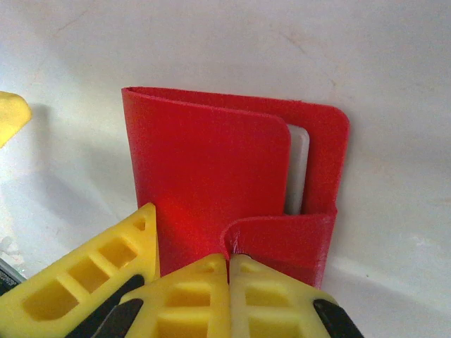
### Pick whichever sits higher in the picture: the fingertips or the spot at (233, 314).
the fingertips

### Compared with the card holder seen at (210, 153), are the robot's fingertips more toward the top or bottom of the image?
bottom

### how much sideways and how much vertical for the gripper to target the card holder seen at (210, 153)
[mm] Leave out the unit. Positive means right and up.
(-6, +35)

